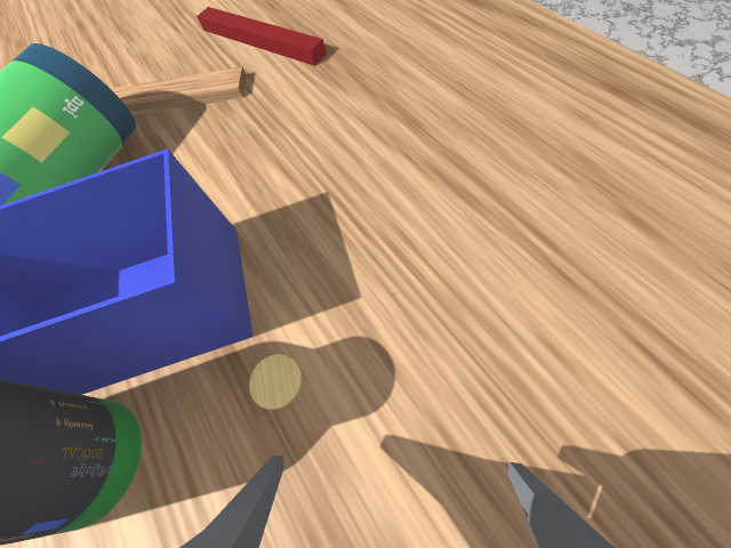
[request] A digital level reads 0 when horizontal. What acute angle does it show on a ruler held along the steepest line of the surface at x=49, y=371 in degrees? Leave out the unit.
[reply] 90
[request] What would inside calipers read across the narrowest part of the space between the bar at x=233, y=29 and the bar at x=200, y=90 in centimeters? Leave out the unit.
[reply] 3
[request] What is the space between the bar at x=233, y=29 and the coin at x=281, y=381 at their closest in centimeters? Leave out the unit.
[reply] 20
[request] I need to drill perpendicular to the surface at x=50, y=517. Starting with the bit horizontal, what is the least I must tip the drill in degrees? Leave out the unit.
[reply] 0
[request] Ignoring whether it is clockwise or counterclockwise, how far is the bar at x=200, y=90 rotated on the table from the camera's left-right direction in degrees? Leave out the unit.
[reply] 1
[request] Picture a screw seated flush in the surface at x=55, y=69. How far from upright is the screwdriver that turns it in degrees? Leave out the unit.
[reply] 33
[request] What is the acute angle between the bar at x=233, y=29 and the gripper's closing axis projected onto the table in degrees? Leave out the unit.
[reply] 33
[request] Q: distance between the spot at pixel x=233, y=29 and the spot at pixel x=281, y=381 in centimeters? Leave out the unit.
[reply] 27
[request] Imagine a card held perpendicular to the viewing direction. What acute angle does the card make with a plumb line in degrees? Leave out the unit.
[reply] 62
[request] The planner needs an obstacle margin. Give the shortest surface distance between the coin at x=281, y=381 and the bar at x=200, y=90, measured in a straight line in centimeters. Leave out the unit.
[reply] 19
